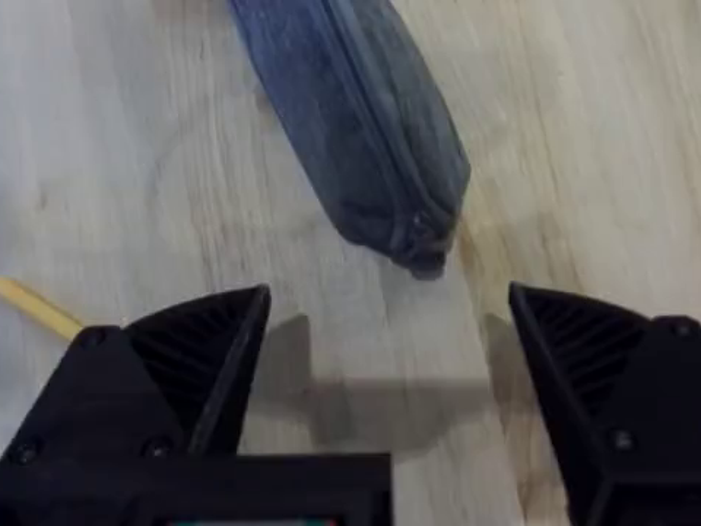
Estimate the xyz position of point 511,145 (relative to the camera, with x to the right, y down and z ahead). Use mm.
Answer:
(91, -66, 295)

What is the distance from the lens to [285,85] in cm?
25.3

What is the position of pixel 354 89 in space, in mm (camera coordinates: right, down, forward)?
(2, -67, 206)

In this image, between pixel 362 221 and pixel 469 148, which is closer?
pixel 362 221

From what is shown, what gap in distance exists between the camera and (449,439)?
0.275 meters

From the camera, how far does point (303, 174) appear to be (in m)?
0.295

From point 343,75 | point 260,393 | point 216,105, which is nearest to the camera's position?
point 343,75

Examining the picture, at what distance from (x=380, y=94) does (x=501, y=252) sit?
0.123 metres

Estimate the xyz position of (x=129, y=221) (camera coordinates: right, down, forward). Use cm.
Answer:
(-11.8, -2.2, 29.4)

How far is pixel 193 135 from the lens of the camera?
29.9 cm

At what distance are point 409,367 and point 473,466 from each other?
0.197 ft

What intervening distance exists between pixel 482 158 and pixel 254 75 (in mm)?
136

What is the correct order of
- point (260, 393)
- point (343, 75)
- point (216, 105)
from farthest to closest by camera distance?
point (216, 105) > point (260, 393) > point (343, 75)

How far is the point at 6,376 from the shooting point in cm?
28.5

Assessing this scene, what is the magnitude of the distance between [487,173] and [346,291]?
0.334 feet

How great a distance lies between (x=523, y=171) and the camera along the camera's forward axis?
0.961 feet

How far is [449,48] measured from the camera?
0.303m

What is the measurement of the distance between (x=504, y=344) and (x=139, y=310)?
193mm

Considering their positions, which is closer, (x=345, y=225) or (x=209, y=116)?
(x=345, y=225)

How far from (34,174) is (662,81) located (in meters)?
0.356

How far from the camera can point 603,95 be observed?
298 mm

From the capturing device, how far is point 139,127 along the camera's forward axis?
0.300 meters

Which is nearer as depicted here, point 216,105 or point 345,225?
point 345,225
